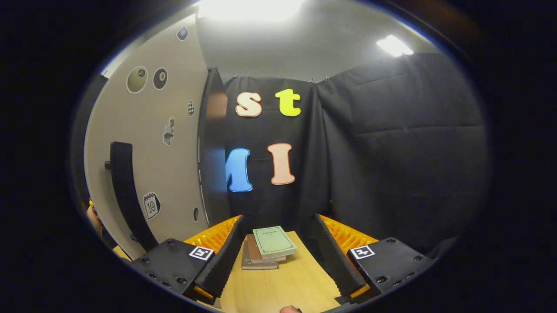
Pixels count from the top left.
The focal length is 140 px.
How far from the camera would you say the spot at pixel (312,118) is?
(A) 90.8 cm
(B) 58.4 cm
A
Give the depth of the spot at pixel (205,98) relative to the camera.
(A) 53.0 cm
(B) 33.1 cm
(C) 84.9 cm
B
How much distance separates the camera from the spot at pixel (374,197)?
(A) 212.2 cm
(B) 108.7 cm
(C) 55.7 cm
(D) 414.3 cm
C
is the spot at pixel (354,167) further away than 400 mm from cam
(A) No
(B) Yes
B
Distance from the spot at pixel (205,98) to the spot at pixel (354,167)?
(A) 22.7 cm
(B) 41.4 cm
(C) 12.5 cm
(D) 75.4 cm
D
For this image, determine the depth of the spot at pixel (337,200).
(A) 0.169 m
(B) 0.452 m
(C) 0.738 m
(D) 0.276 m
C
